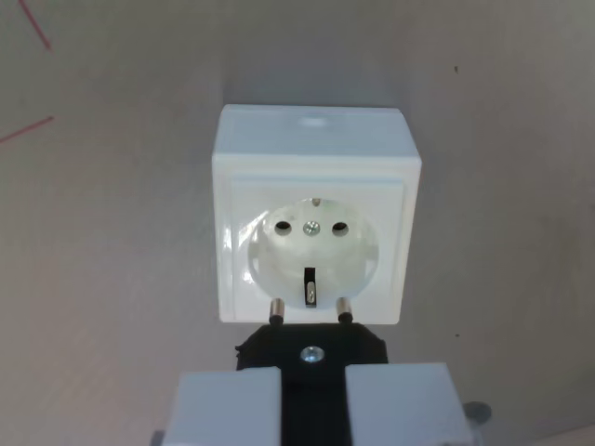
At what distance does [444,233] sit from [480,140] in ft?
0.135

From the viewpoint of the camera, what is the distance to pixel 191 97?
0.205 metres

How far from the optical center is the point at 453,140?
0.707 ft

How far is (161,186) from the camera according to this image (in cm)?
22.1

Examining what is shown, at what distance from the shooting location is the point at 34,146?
0.212 meters

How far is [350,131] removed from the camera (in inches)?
6.94

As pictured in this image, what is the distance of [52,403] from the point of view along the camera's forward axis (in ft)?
0.890

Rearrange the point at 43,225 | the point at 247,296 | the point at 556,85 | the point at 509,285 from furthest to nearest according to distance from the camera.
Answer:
the point at 509,285 > the point at 43,225 > the point at 556,85 > the point at 247,296

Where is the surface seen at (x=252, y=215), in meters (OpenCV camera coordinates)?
(-0.014, -0.004, 0.166)

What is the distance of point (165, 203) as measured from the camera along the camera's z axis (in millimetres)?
224

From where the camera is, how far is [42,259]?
0.235 meters

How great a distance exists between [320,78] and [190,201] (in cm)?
7.0

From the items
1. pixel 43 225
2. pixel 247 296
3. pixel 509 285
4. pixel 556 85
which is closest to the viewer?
pixel 247 296

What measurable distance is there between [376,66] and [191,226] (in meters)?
0.096

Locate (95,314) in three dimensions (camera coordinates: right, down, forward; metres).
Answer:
(-0.090, 0.038, 0.248)

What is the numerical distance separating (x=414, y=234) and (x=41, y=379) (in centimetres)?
18.4

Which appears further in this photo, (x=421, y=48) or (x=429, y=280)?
(x=429, y=280)

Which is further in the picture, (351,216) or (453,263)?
(453,263)

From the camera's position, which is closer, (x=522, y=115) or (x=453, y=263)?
(x=522, y=115)

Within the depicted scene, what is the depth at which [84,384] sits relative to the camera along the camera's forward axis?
266 mm

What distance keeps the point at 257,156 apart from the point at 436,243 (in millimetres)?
108

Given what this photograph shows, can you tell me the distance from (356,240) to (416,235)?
0.056 metres

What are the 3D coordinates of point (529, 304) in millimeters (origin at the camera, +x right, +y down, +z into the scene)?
(102, 34, 252)
